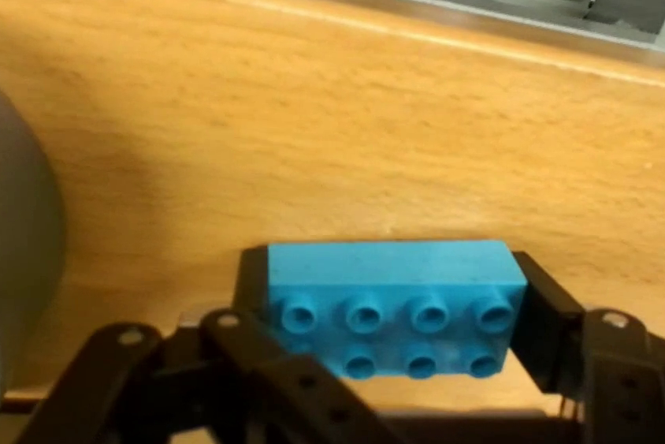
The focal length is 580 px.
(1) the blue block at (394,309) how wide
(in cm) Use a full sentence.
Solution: The physical width of the blue block at (394,309) comes out to 3.6 cm.
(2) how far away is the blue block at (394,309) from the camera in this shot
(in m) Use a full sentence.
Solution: The distance between the lens and the blue block at (394,309) is 0.144 m.
